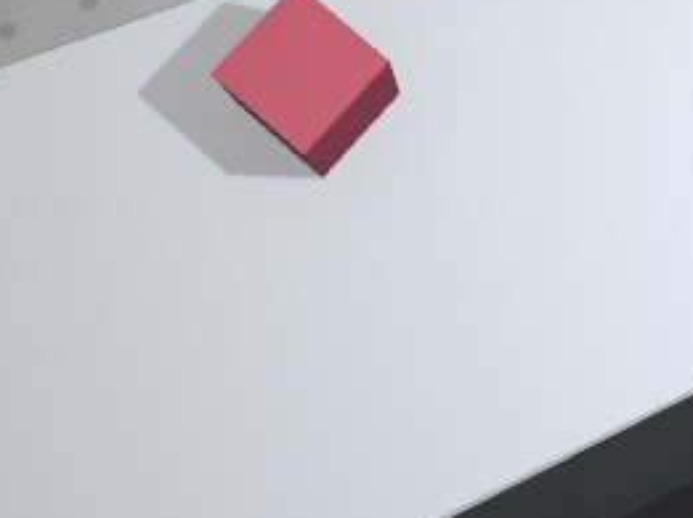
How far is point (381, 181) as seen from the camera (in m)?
0.435

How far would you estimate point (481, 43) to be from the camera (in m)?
0.436

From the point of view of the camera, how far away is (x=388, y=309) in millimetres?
429

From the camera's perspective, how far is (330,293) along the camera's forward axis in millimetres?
433

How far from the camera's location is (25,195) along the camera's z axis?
452mm

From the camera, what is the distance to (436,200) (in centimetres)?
43.1

